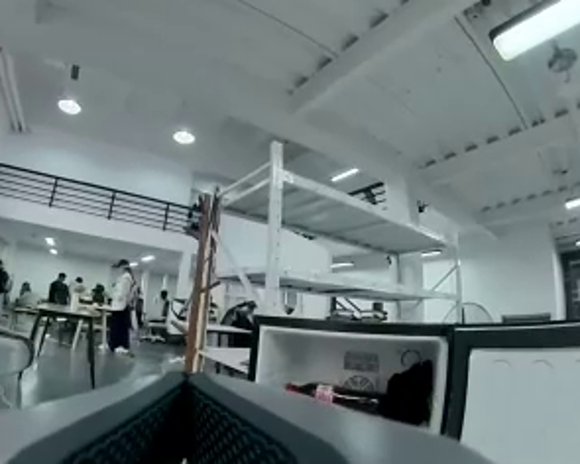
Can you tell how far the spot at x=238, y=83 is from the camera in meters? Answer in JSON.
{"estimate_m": 2.03}
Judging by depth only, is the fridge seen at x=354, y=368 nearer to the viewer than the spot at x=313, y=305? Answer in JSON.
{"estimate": true}
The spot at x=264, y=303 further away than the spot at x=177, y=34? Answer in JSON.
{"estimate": false}
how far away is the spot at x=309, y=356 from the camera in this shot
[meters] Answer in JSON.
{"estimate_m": 0.80}
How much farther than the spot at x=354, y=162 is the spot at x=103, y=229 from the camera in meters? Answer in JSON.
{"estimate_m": 2.50}
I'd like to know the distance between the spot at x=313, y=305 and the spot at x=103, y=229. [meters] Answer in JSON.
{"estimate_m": 4.46}
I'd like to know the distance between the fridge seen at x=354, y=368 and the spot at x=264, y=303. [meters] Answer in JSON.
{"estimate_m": 0.50}
